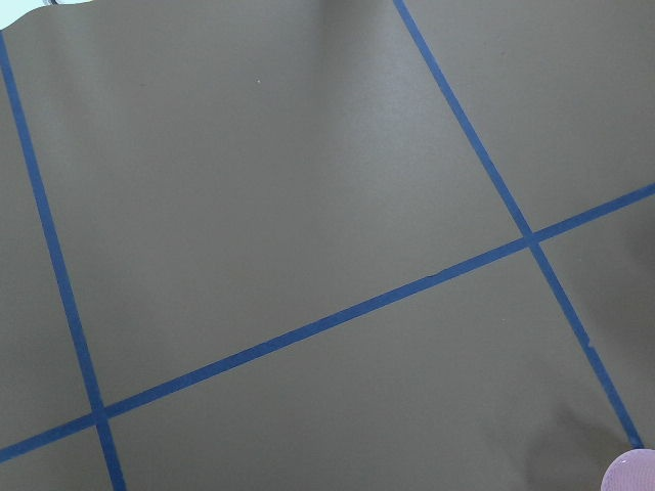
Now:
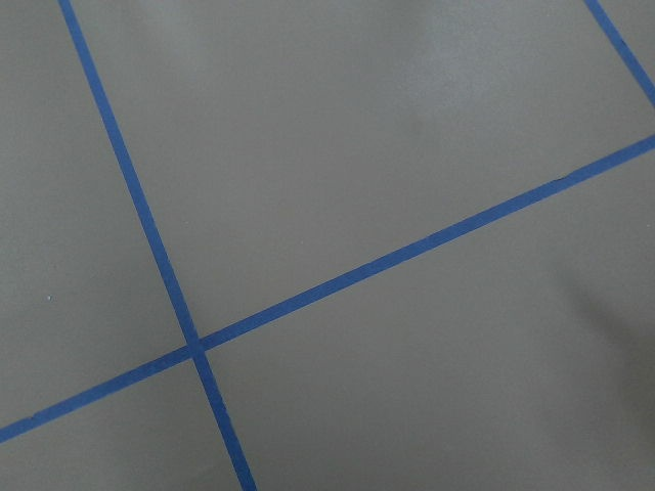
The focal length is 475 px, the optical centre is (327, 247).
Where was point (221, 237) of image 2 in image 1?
[134, 313]
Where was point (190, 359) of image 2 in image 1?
[94, 426]
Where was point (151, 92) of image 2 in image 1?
[83, 178]
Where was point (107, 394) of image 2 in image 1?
[12, 457]
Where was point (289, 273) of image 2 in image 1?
[192, 349]
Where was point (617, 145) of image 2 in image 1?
[481, 249]
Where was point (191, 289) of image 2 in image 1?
[101, 360]
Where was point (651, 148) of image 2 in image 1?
[509, 253]
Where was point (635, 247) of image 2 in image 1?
[492, 337]
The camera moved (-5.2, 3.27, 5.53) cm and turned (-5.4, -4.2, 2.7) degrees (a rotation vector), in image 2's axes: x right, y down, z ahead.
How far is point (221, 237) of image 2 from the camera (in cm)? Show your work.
In image 1: (134, 313)
Lens distortion: small
With the camera's turn undone = (134, 313) rotated by (5.4, 4.2, -2.7) degrees = (177, 275)
Disparity in x = 177 - 221 = -44 px
Pixels from centre = 177 - 327 = -150 px
Depth = (focal length * move right - pixels from centre * move ahead) / disparity = (475 * (-5.2) - (-150) * 5.53) / (-44) = (-2470 - (-829.5)) / (-44) = -1640.5 / (-44) = 37.3 cm
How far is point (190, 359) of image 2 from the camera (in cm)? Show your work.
In image 1: (94, 426)
Lens distortion: small
With the camera's turn undone = (94, 426) rotated by (5.4, 4.2, -2.7) degrees = (149, 381)
Disparity in x = 149 - 190 = -41 px
Pixels from centre = 149 - 327 = -178 px
Depth = (focal length * move right - pixels from centre * move ahead) / disparity = (475 * (-5.2) - (-178) * 5.53) / (-41) = (-2470 - (-984.34)) / (-41) = -1485.66 / (-41) = 36.2 cm
